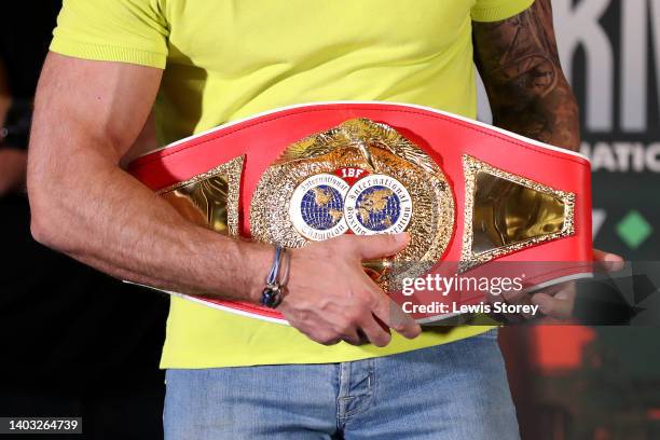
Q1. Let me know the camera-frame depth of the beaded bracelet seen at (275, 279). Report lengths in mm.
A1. roughly 1726 millimeters

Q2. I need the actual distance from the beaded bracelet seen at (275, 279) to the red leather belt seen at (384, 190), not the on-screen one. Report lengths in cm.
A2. roughly 16.2 centimeters

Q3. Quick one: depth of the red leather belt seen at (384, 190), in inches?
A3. roughly 70.1 inches

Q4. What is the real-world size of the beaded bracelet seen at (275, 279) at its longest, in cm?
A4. roughly 6.5 centimeters

